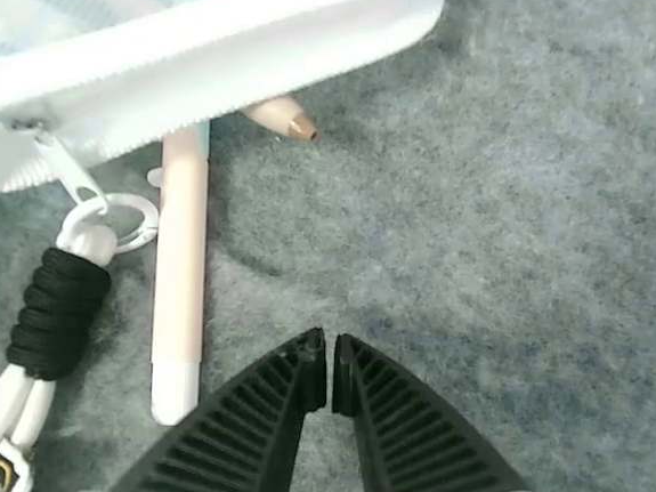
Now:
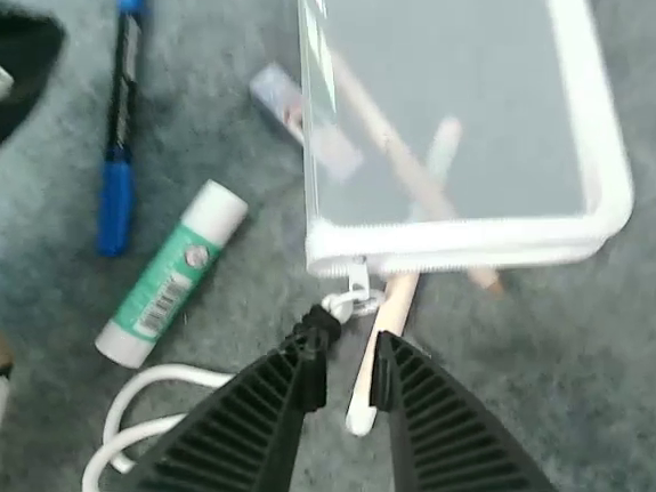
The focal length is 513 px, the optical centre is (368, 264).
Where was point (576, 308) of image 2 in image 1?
[450, 140]
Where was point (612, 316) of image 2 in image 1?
[502, 135]
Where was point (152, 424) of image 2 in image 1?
out of view
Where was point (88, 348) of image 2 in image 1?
out of view
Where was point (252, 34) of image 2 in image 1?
out of view
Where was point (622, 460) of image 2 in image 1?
[578, 326]
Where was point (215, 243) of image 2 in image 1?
out of view
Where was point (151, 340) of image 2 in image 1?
out of view
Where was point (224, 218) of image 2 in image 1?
out of view
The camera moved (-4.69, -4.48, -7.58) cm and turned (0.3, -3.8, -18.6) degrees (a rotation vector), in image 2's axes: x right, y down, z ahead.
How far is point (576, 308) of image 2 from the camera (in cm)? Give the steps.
Match in image 1: (450, 140)
Lens distortion: small
Without the rotation = (450, 140) rotated by (-0.3, 3.8, 18.6) degrees = (520, 180)
Parallax in y = 180 - 308 = -128 px
Pixels from centre = 180 - 264 = -84 px
Depth = (focal length × move down - pixels from centre × move ahead) / parallax = (513 × (-4.48) - (-84) × (-7.58)) / (-128) = (-2298.24 - 636.72) / (-128) = -2934.96 / (-128) = 22.9 cm
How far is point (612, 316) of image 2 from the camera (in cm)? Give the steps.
Match in image 1: (502, 135)
Lens distortion: small
Without the rotation = (502, 135) rotated by (-0.3, 3.8, 18.6) degrees = (573, 191)
Parallax in y = 191 - 316 = -125 px
Pixels from centre = 191 - 264 = -73 px
Depth = (focal length × move down - pixels from centre × move ahead) / parallax = (513 × (-4.48) - (-73) × (-7.58)) / (-125) = (-2298.24 - 553.34) / (-125) = -2851.58 / (-125) = 22.8 cm
